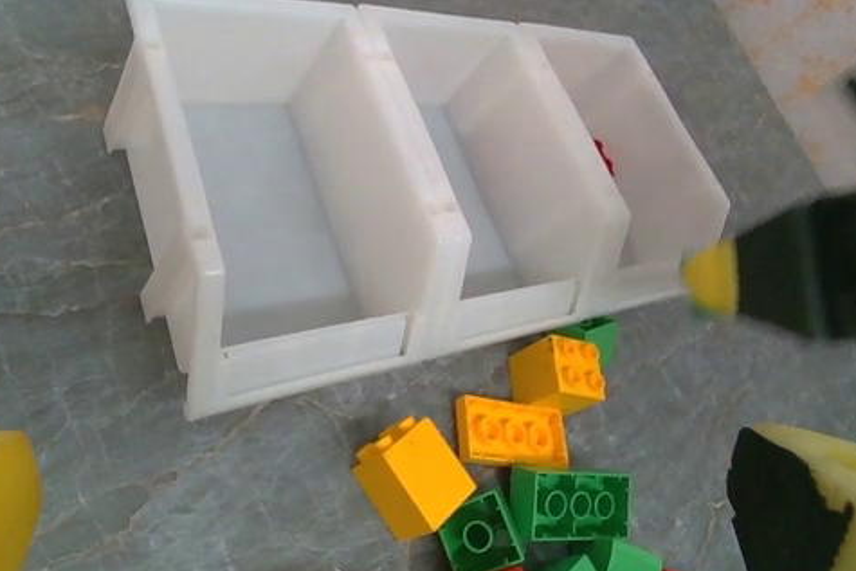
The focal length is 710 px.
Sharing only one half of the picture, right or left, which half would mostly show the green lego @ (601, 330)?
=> Right.
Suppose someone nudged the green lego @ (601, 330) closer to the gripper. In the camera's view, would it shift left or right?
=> Left.
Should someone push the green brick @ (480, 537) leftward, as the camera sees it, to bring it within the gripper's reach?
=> Yes.
